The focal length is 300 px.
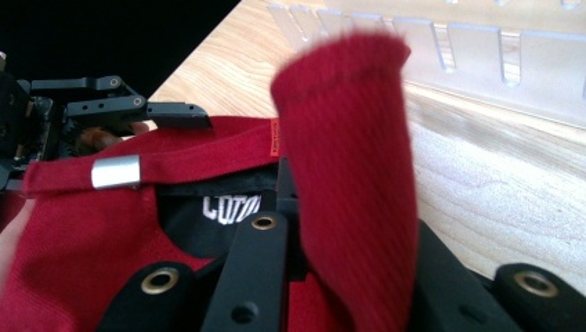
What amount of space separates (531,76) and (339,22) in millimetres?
144

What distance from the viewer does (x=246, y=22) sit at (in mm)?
452

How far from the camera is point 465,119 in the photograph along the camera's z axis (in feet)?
0.69

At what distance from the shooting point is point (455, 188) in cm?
19.3

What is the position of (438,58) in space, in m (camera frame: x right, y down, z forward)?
(0.099, -0.073, 0.203)

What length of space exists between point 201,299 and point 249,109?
297mm

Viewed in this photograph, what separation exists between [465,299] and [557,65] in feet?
0.52

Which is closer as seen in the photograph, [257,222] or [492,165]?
[257,222]

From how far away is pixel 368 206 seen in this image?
65 millimetres

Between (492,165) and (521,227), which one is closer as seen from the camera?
(521,227)

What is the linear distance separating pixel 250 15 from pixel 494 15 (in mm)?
337

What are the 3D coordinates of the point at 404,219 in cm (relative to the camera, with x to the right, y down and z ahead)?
(2.5, 1.2, 6.6)

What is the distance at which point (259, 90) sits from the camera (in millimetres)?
353

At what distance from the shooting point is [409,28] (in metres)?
0.20

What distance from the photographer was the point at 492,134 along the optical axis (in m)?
0.20

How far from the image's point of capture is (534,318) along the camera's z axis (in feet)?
0.17

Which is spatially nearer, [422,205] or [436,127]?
[422,205]
